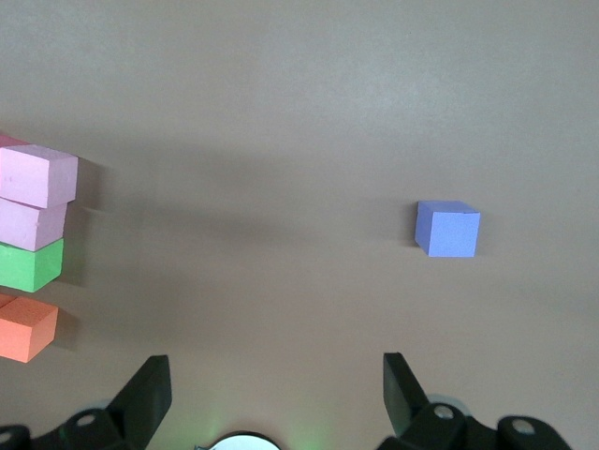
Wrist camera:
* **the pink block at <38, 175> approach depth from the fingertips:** 29 cm
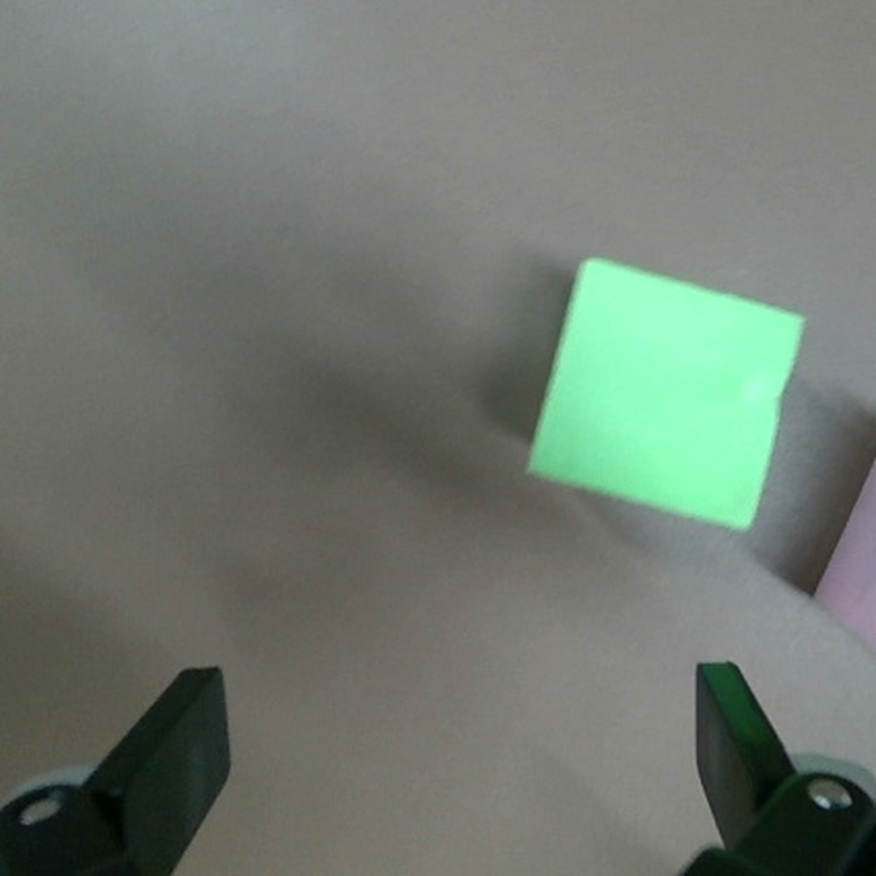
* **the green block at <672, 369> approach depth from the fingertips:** 5 cm
